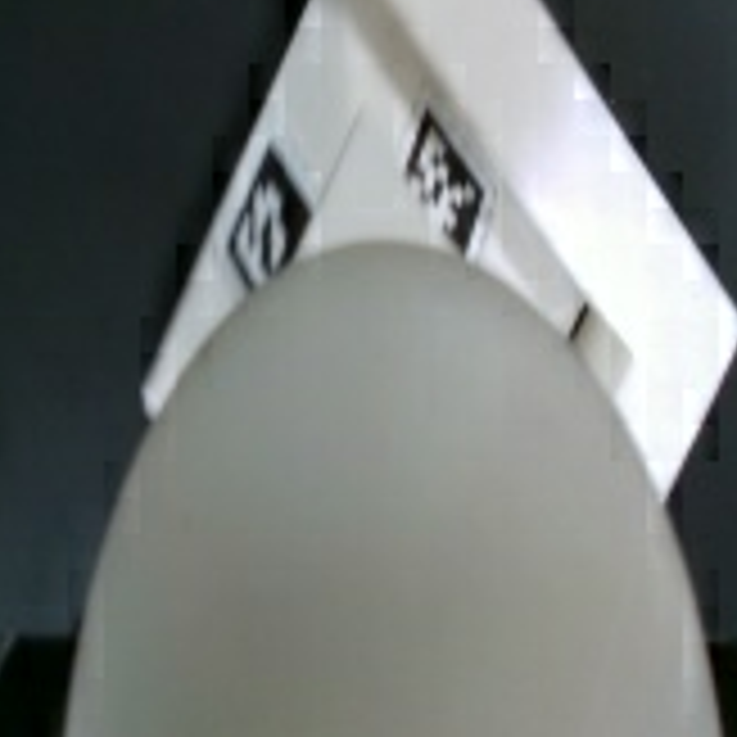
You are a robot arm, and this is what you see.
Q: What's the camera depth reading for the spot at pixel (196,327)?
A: 18.4 centimeters
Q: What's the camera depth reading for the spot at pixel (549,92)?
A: 16.4 centimeters
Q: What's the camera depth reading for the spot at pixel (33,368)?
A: 19.4 centimeters
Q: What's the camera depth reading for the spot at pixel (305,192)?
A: 17.5 centimeters
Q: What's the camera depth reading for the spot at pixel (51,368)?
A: 19.4 centimeters
